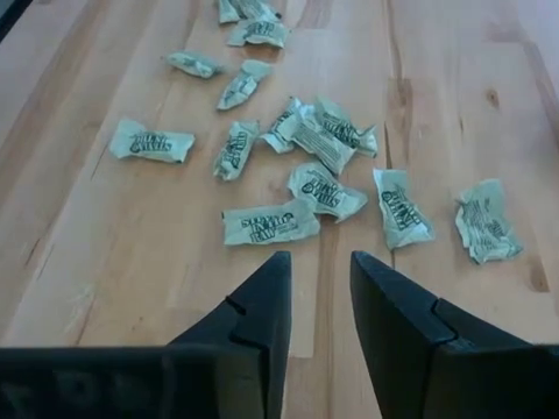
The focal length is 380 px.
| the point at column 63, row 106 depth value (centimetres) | 31.5 |
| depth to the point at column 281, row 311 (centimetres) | 7.5 |
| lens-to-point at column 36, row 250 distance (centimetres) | 24.7 |
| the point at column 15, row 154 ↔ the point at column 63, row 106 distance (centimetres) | 5.4 |
